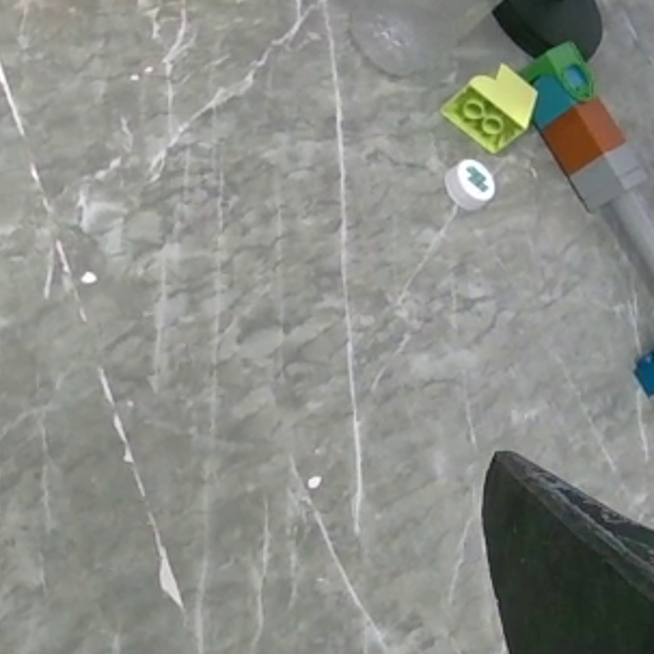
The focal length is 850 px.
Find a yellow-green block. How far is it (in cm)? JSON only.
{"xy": [495, 109], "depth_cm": 53.5}
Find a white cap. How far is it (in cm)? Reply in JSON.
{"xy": [471, 184], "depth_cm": 51.7}
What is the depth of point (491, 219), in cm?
53.1
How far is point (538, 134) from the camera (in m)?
0.585
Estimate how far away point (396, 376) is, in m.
0.451
